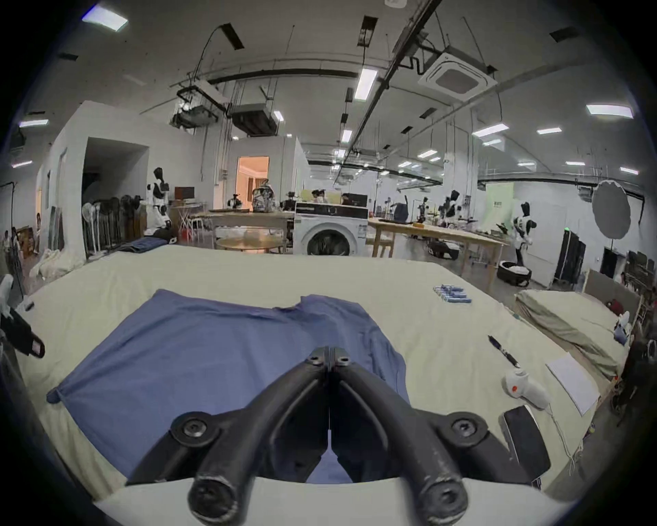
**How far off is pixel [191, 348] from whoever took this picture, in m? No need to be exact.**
0.31 m from the camera.

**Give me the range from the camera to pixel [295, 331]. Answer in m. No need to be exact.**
It's roughly 0.42 m from the lens.

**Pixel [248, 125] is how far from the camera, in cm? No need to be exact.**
447 cm or so.

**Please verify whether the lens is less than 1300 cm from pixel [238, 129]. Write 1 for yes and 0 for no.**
1

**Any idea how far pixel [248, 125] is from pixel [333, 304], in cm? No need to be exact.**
I get 620 cm.

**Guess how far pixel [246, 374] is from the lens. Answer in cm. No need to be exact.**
Pixel [246, 374] sits about 29 cm away.

